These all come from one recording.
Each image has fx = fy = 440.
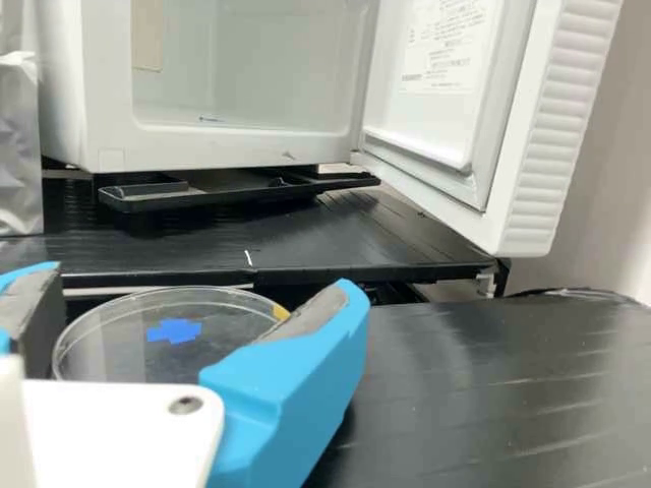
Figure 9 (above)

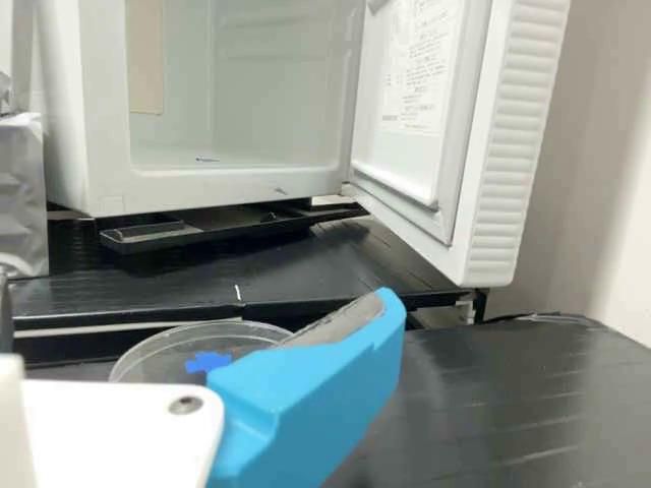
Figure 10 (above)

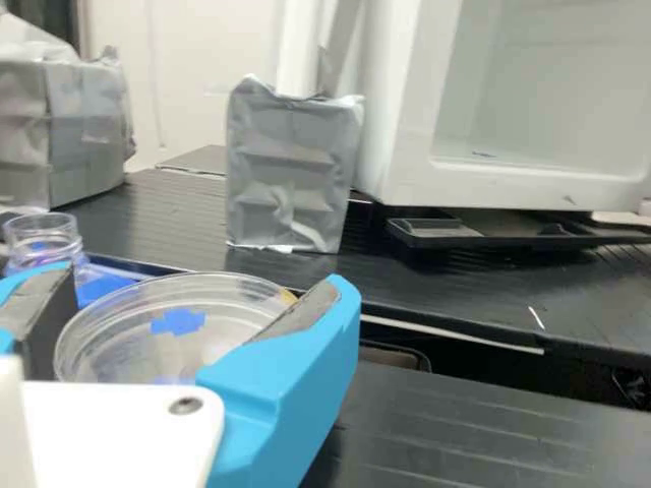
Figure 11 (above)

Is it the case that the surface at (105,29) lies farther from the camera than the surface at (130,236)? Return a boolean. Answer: true
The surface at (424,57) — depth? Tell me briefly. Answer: Looks like 31.3 centimetres.
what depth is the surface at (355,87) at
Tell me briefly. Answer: It's about 37.7 centimetres away.
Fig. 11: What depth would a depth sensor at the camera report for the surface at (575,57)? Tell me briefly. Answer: The surface at (575,57) sits about 52.1 centimetres away.
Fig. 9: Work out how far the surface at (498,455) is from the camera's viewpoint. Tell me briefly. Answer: 15.2 centimetres, roughly.
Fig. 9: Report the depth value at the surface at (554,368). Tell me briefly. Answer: Close to 20.7 centimetres.
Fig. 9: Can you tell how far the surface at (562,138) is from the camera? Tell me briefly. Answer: 23.3 centimetres or so.
